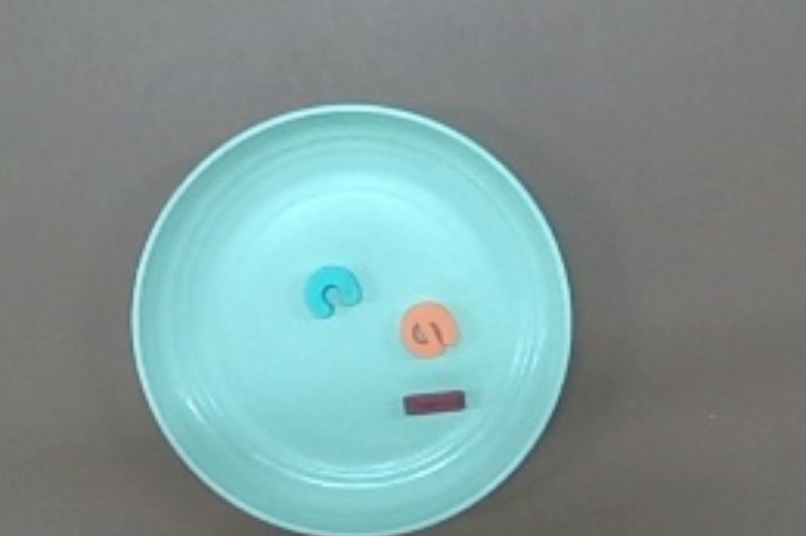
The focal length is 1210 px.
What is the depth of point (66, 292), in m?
0.56
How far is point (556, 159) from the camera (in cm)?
55.6
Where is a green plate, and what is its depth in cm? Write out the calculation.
Position in the image: (277, 382)
Endpoints: (134, 322), (568, 322)
Apparent size = 568 − 134 = 434 px
True size ≈ 19.5 cm
Distance = focal length × true size ÷ apparent size = 1210 × 19.5 ÷ 434 = 54.4 cm
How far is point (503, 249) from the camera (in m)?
0.55
